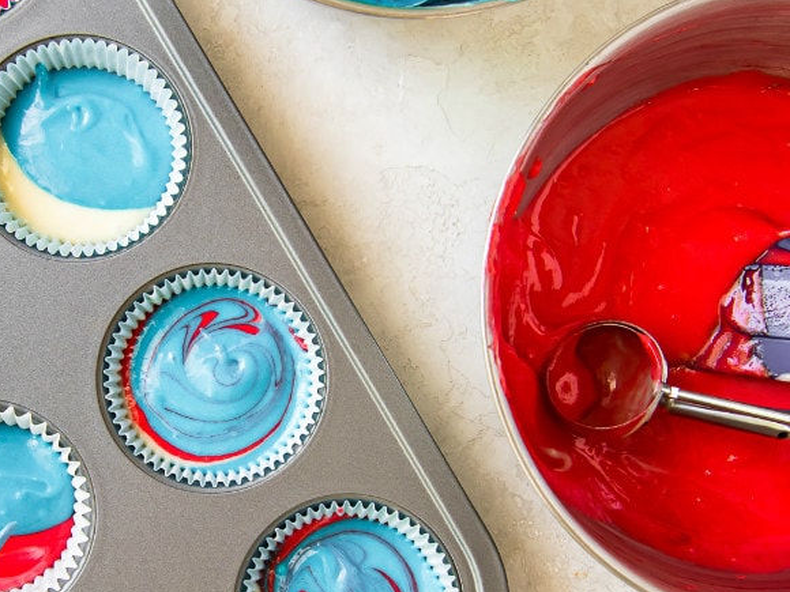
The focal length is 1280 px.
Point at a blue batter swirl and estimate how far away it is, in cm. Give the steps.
Location: (215, 374)
Edges: (142, 429), (288, 321)
Size in the image = sqrt((288 - 142)**2 + (429 - 321)**2) = 182 px
Actual size ~ 5.5 cm
Distance = focal length * actual size / size in the image = 1280 * 5.5 / 182 = 38.7 cm
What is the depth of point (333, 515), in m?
0.390
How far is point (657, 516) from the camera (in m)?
0.360
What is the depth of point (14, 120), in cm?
39.6
